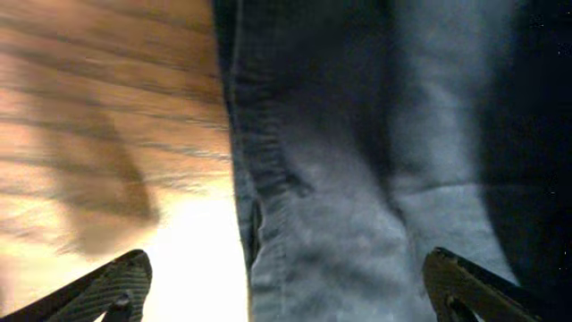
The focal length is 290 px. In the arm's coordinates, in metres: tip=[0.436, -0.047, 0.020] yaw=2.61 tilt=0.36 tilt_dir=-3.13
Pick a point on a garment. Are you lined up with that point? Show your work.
Garment: pixel (399, 97)
Going straight down, the gripper lands at: (266, 224)
Offset right in the image ≈ 0.058 m
Offset up in the image ≈ 0.051 m
Image right, in the arm's axes = (cos(yaw), sin(yaw)) = (cos(2.61), sin(2.61)) = (-0.862, 0.507)
Image up, in the arm's axes = (-sin(yaw), cos(yaw)) = (-0.507, -0.862)
Move = offset right * image right + offset up * image up = 0.058 * (-0.862, 0.507) + 0.051 * (-0.507, -0.862) = (-0.076, -0.015) m
New position = tip + move = (0.436, -0.047) + (-0.076, -0.015) = (0.360, -0.062) m
Distance to move = sqrt((-0.076)^2 + (-0.015)^2) = 0.077 m
Lined up (within 0.02 m)? 0.077 >= 0.02, so no
